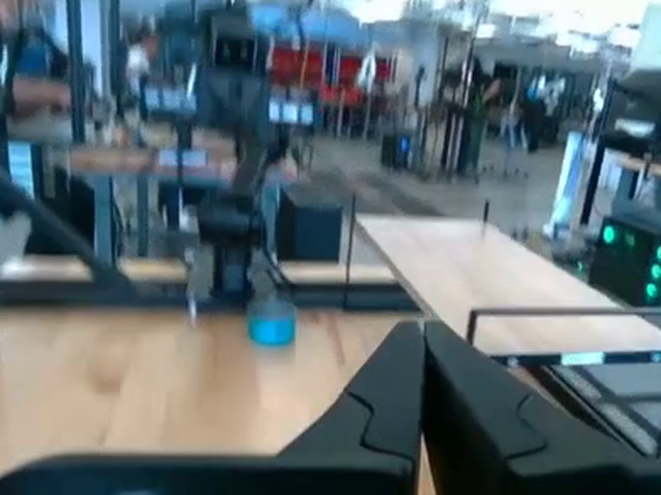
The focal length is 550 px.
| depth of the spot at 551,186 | 4.594 m |
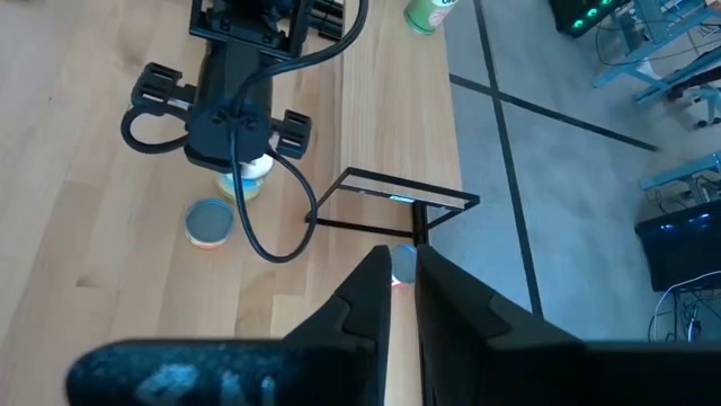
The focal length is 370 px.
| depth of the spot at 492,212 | 2.017 m |
